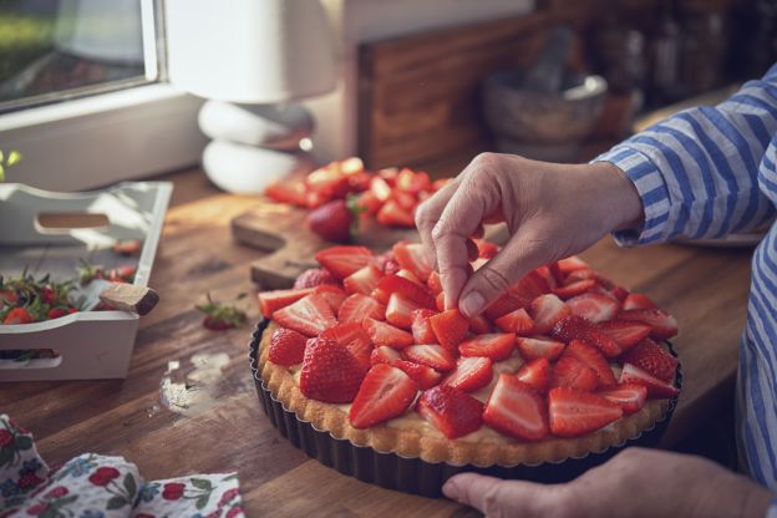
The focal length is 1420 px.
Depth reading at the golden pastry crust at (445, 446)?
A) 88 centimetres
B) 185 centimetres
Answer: A) 88 centimetres
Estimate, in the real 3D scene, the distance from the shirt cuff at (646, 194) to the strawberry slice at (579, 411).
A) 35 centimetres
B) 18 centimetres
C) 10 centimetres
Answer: B) 18 centimetres
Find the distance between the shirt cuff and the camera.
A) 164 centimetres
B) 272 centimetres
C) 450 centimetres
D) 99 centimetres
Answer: D) 99 centimetres
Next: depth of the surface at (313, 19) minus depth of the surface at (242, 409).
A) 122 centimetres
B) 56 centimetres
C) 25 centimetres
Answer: C) 25 centimetres
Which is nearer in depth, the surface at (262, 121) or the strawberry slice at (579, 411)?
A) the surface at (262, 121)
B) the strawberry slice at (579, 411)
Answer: B) the strawberry slice at (579, 411)
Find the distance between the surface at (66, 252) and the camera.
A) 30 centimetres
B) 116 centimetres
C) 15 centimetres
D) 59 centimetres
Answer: B) 116 centimetres
